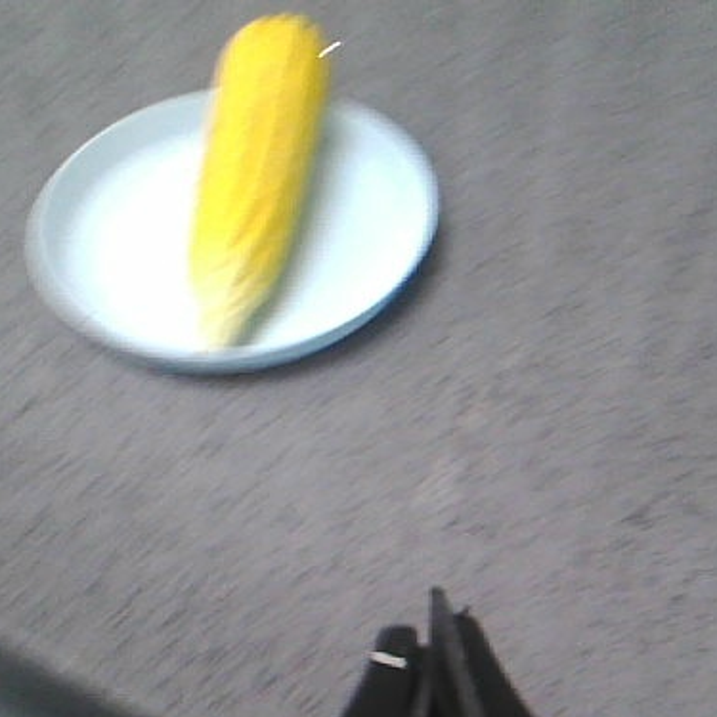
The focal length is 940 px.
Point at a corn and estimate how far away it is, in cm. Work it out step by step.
Position in the image: (272, 75)
Edge pixels: (201, 171), (306, 189)
Apparent span = √((306 − 201)² + (189 − 171)²) = 107 px
True span ≈ 4.9 cm
Distance from the camera = focal length × true span / apparent span = 940 × 4.9 / 107 = 43.0 cm
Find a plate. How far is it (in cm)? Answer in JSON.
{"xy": [109, 218], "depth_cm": 45.6}
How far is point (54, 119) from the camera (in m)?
0.510
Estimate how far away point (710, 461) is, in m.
0.383
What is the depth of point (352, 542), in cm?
35.7
